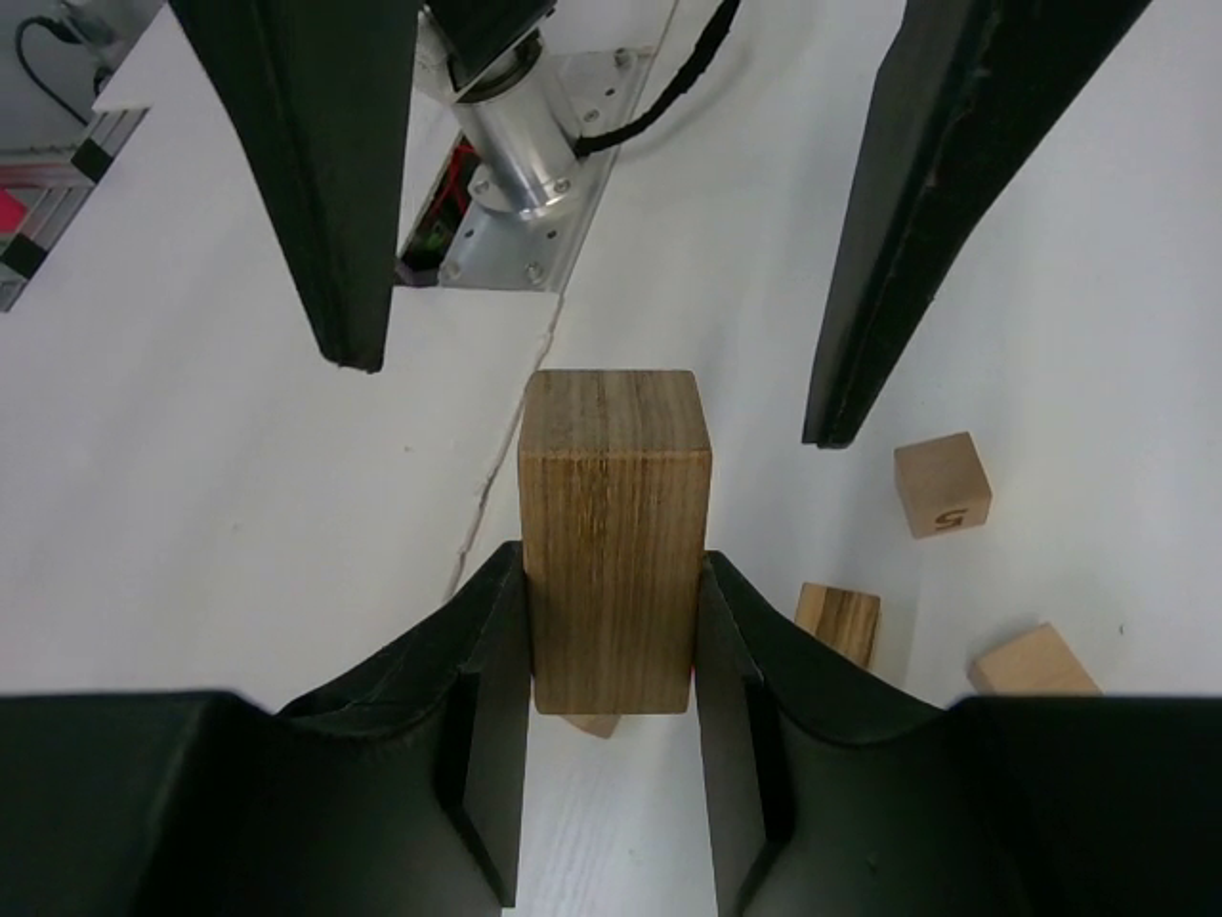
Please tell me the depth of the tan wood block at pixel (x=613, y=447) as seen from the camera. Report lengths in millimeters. about 114 millimeters
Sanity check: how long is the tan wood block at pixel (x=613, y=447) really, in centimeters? about 6.4 centimeters
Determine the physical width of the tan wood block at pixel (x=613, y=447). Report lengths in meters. about 0.029 meters
